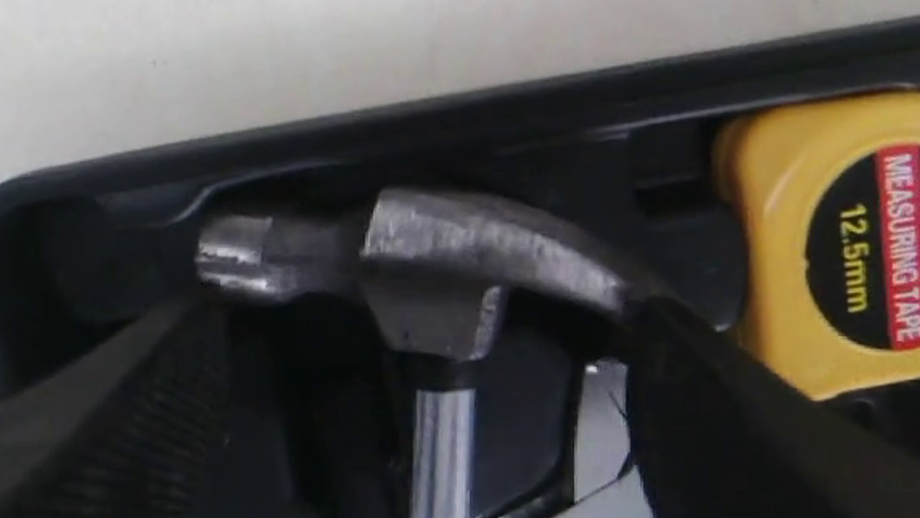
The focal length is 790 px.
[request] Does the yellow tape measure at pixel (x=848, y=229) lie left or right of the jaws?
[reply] right
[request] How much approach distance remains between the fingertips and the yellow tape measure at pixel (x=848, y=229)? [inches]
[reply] 1.5
